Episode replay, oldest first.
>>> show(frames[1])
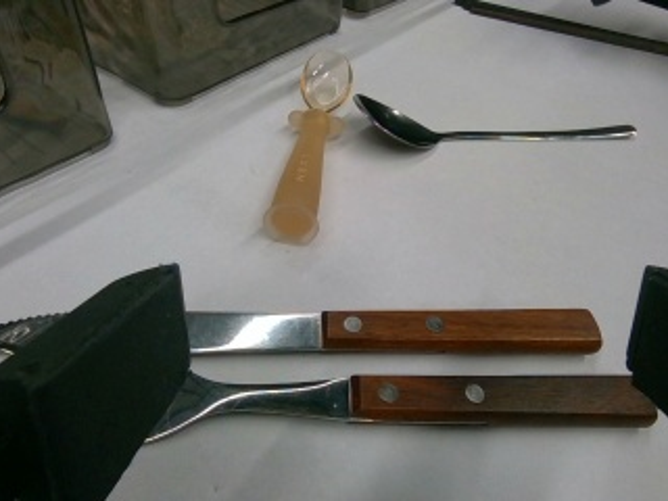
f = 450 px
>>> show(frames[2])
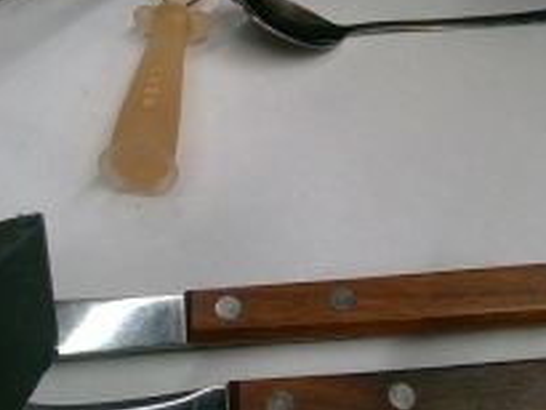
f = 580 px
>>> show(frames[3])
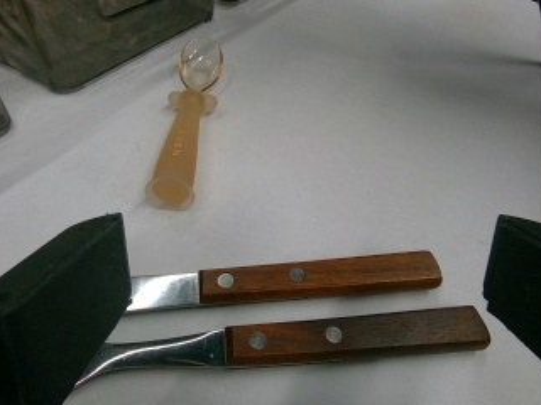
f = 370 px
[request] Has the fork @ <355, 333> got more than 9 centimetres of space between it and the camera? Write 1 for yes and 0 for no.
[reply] 1
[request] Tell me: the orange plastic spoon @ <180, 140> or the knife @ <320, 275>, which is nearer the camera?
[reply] The knife.
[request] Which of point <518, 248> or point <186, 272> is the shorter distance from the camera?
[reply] Point <518, 248>.
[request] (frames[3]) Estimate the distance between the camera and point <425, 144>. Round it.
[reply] 23 centimetres.
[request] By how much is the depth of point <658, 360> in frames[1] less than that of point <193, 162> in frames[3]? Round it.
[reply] 10 centimetres.
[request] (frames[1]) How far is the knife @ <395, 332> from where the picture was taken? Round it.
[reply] 15 centimetres.
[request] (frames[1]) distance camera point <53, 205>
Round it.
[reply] 18 centimetres.
